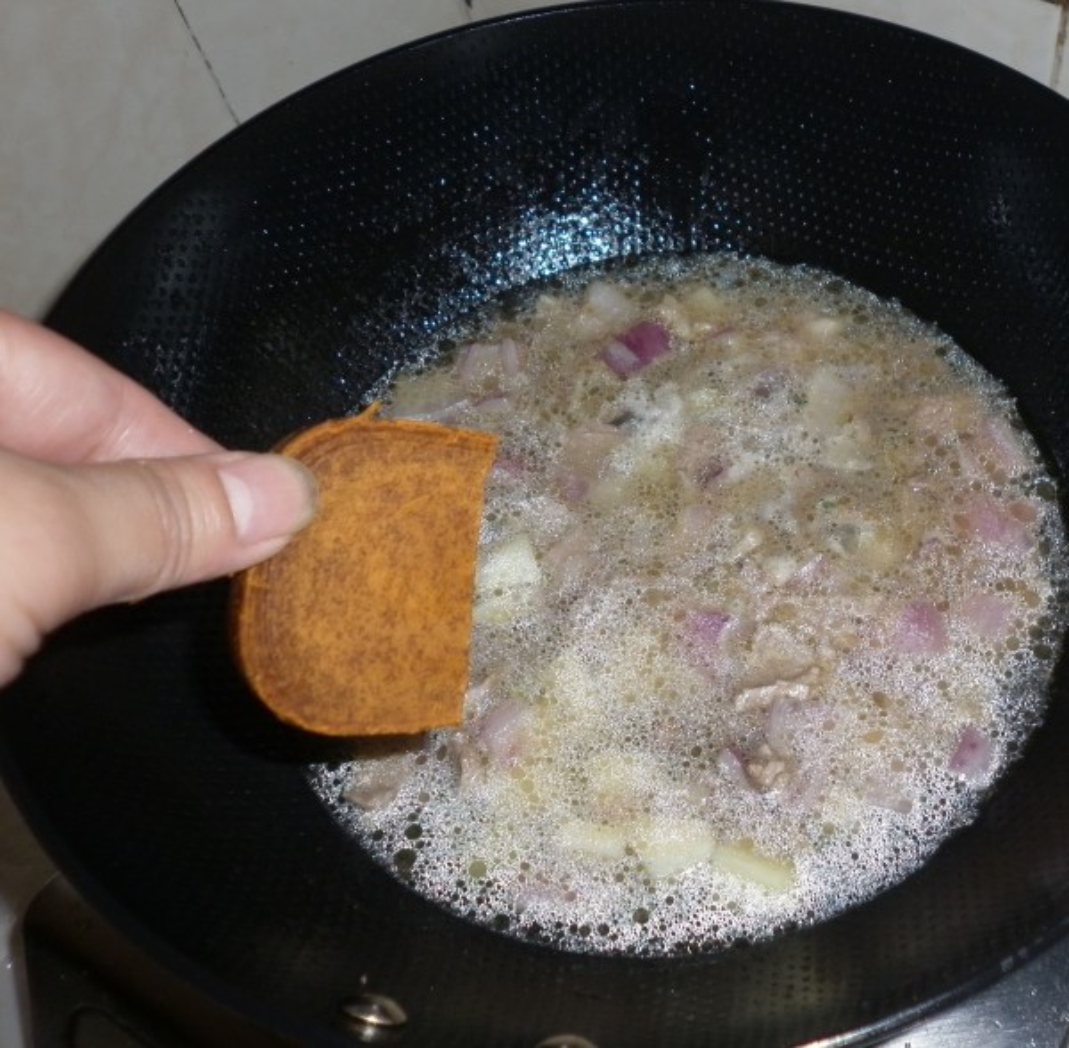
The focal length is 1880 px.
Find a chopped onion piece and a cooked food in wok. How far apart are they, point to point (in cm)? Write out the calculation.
Chopped onion piece: at (506, 581), depth ≈ 51.0 cm
Cooked food in wok: at (720, 612), depth ≈ 49.8 cm
Offset in the image plane ≈ 5.7 cm
Depth offset = 51.0 - 49.8 = 1.2 cm
Straight-line distance = √(offset in the image plane² + depth offset²) = √(5.7² + 1.2²) = 5.8 cm
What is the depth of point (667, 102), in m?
0.54
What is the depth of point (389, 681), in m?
0.42
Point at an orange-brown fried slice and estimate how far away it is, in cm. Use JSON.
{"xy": [371, 580], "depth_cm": 41.7}
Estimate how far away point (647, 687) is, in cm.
49.1
